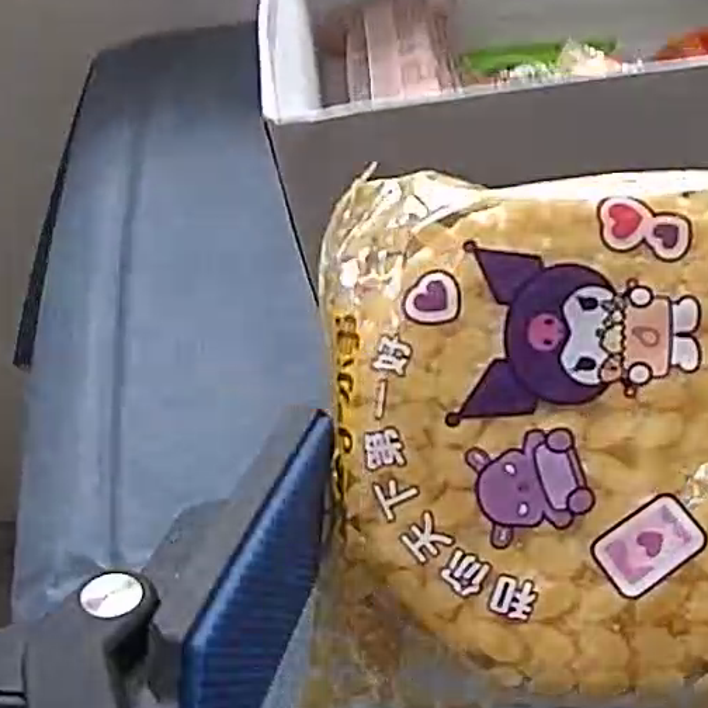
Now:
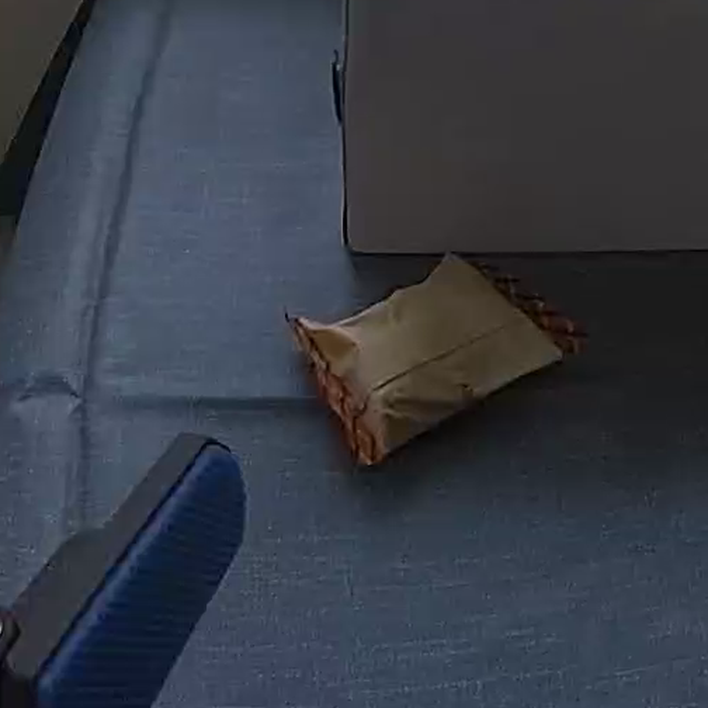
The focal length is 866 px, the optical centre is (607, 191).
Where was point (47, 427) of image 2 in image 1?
hidden
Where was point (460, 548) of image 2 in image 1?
hidden
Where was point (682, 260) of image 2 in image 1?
hidden
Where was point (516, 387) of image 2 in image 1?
hidden
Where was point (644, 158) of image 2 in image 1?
hidden
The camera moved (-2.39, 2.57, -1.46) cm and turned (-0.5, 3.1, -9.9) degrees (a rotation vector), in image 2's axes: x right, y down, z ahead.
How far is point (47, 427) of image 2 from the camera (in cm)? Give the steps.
Match in image 1: hidden, so can't triangulate
Depth ~ 22.1 cm
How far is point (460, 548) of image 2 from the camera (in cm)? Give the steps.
Match in image 1: hidden, so can't triangulate
Depth ~ 23.3 cm
